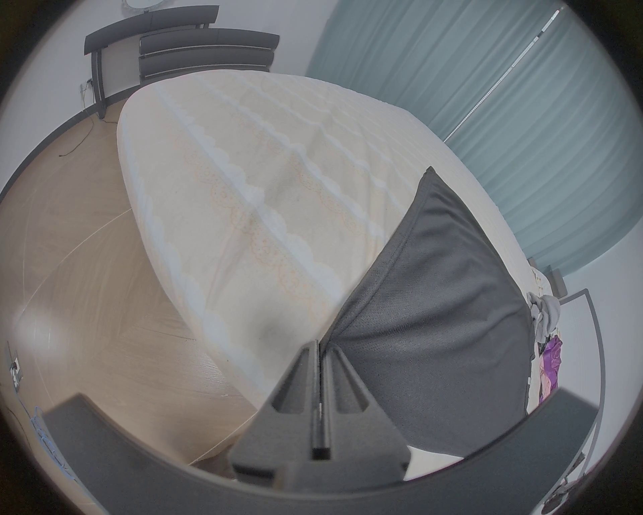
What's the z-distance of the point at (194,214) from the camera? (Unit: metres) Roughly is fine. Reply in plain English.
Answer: Along the camera's viewing axis, the point at (194,214) is 0.11 m out.
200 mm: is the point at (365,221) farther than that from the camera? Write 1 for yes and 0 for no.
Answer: 0
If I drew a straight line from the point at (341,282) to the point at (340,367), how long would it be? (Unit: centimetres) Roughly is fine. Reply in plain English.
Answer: The straight-line distance between the point at (341,282) and the point at (340,367) is 6 cm.
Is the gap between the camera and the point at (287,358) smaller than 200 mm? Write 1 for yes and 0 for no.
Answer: 1
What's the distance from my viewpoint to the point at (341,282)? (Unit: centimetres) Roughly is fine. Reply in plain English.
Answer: From the lens, the point at (341,282) is about 13 cm away.
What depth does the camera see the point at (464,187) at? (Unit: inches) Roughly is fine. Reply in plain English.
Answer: The range from the camera to the point at (464,187) is 18 in.
